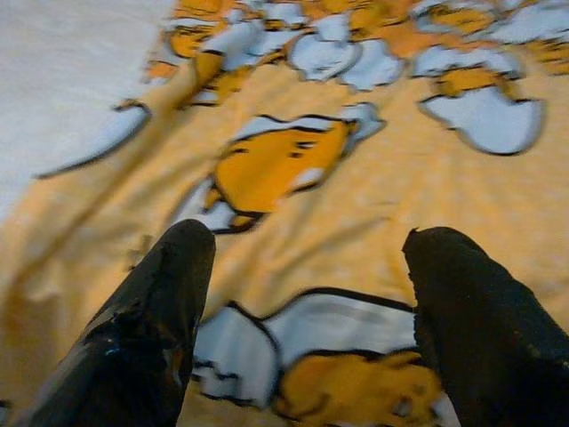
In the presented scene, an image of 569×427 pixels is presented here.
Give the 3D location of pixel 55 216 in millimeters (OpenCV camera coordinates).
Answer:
(-177, 5, 276)

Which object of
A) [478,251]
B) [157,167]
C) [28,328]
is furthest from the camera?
[157,167]

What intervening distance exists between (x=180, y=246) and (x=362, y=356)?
24.4 centimetres

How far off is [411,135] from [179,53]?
37.8cm

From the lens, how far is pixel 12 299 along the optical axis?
26.2 cm

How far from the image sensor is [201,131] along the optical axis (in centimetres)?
37.7

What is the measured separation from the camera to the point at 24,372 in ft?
0.94

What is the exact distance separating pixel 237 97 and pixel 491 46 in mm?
373

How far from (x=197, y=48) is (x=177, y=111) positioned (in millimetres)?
217

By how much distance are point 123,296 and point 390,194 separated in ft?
0.93

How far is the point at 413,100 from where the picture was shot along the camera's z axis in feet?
1.35

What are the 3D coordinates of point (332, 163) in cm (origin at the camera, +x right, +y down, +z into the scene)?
(4.7, -4.4, 33.6)

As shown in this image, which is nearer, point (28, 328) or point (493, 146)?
point (28, 328)

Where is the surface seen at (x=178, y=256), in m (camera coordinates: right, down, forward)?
(-0.023, 0.010, 0.079)

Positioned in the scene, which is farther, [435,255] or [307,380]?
[307,380]

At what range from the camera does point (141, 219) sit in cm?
30.8

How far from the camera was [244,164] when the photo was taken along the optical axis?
33.2cm

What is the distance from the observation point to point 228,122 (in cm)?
39.1

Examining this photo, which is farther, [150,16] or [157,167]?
[150,16]

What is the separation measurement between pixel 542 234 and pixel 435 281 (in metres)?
0.27

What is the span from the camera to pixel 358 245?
290 millimetres

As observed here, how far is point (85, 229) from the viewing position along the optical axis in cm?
28.9

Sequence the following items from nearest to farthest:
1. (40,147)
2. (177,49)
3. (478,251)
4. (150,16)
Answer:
(478,251)
(40,147)
(177,49)
(150,16)
